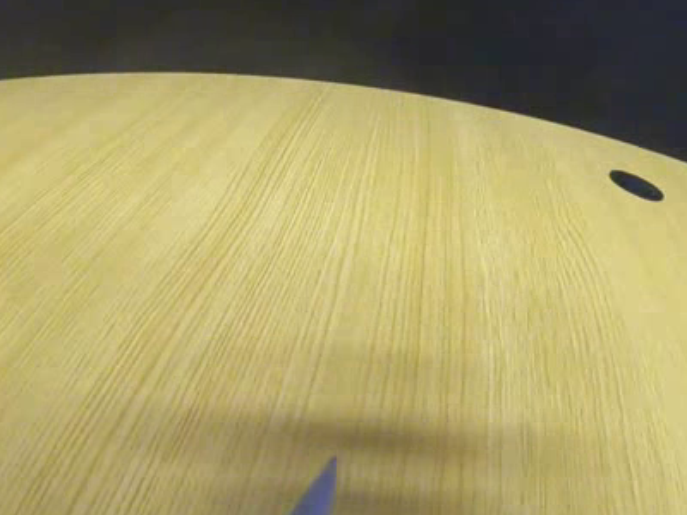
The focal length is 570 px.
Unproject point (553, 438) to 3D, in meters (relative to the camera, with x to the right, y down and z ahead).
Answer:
(0.093, 0.082, 0.213)

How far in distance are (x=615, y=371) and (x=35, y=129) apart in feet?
1.698

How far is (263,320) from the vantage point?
255 millimetres

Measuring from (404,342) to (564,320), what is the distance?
97 mm

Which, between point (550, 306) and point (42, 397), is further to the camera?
point (550, 306)

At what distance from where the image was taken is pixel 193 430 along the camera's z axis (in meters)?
0.196

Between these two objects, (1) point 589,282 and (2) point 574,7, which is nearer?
(1) point 589,282

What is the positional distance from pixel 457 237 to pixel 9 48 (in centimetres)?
61.8

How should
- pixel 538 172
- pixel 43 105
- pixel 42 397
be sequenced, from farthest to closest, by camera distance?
pixel 43 105
pixel 538 172
pixel 42 397

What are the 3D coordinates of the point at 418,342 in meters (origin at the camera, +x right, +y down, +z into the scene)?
(0.035, 0.044, 0.253)

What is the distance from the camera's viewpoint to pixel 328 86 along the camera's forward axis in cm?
57.3

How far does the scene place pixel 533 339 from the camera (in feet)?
0.869

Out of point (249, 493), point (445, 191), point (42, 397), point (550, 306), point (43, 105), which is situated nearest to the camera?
point (249, 493)

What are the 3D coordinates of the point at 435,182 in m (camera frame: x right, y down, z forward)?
(0.068, -0.063, 0.399)

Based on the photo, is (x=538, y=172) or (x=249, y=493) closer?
(x=249, y=493)

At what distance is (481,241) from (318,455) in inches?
7.81

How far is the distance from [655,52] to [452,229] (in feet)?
1.224

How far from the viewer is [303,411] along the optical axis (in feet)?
0.692

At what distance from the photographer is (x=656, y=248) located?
1.221ft

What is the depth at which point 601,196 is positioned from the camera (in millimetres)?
426

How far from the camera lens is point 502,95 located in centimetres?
55.5

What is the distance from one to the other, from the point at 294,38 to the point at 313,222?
32.5cm

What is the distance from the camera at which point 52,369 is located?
0.213 meters
